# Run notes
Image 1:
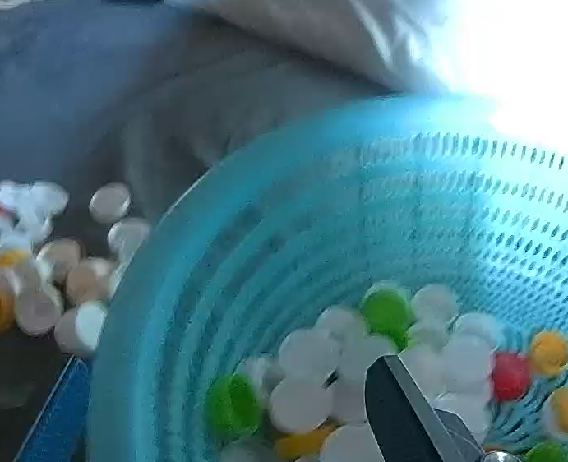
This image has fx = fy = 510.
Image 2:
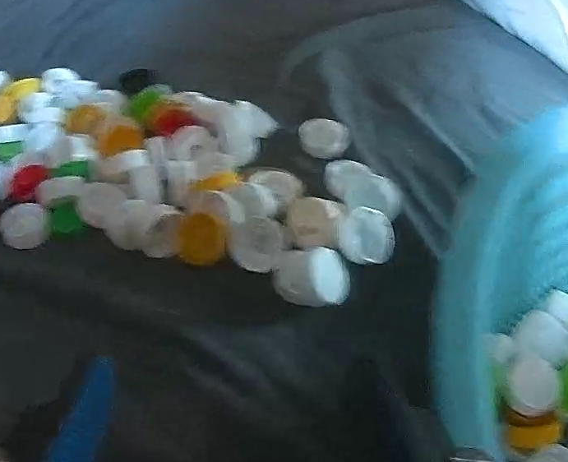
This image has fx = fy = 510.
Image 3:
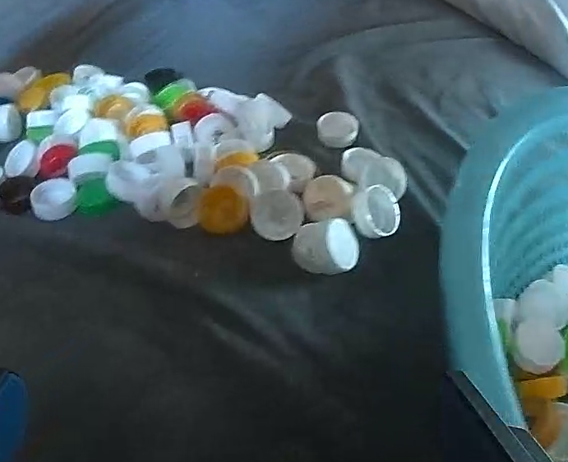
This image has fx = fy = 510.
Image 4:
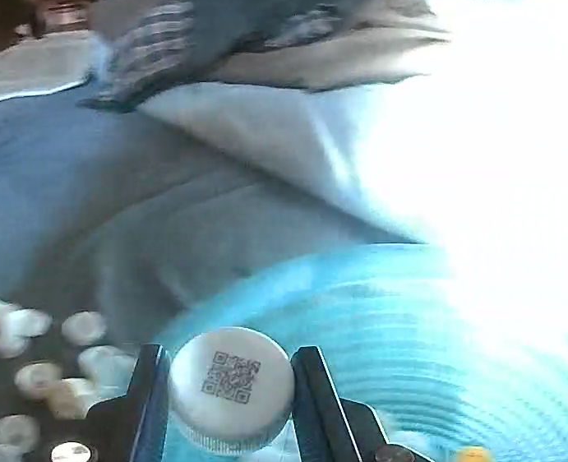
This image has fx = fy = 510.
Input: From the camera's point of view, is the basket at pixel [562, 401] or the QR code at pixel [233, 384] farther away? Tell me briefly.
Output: The basket is deeper.
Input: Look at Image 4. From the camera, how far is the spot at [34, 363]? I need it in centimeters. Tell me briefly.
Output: Looks like 35.8 centimeters.
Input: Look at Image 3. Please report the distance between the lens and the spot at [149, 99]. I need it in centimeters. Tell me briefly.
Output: About 39.4 centimeters from the camera.
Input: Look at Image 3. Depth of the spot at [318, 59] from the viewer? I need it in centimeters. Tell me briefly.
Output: 47.9 centimeters or so.
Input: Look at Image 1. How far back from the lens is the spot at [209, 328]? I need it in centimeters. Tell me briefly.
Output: Estimated at 23.4 centimeters.
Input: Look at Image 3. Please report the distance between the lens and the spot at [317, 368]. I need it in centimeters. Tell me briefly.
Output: It's 24.5 centimeters away.
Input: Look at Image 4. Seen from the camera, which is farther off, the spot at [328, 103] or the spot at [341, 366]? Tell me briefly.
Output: It would be the spot at [328, 103].
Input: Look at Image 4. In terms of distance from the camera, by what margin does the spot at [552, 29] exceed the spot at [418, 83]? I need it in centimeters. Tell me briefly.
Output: 23.4 centimeters farther.
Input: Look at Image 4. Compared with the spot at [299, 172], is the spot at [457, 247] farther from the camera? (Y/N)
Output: N
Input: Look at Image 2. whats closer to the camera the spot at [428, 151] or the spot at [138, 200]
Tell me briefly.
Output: Closer: the spot at [138, 200]
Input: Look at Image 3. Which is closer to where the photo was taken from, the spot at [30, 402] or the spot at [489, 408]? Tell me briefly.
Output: Looks like the spot at [489, 408].
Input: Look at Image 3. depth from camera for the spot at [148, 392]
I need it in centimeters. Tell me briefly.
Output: It's 22.8 centimeters away.
